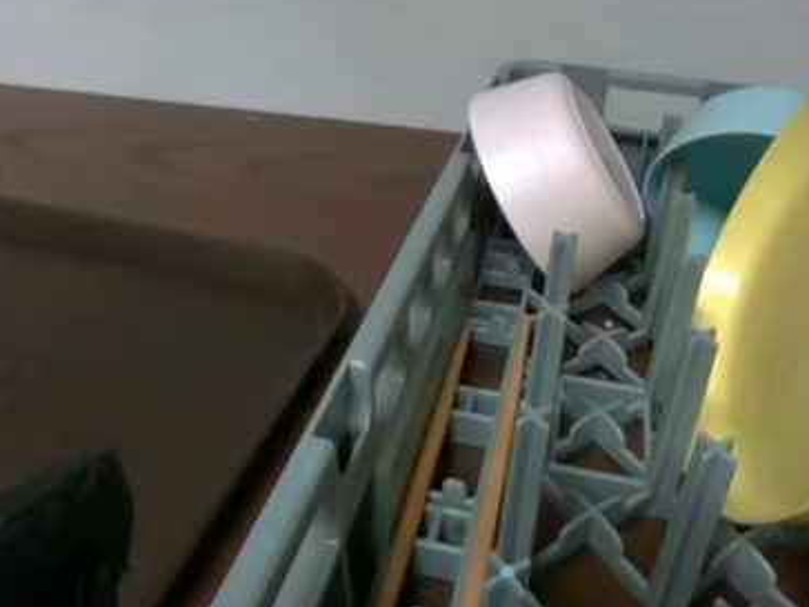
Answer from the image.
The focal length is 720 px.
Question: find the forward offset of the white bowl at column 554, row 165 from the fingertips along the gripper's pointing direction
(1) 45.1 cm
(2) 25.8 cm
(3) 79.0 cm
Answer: 2

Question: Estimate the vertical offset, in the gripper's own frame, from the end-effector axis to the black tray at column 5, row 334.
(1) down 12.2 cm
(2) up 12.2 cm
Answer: 1

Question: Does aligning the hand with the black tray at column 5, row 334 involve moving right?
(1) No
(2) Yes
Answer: 1

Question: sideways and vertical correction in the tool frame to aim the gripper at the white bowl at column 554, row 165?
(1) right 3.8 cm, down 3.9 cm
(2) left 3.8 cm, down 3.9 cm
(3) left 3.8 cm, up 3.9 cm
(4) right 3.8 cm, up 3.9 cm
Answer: 1

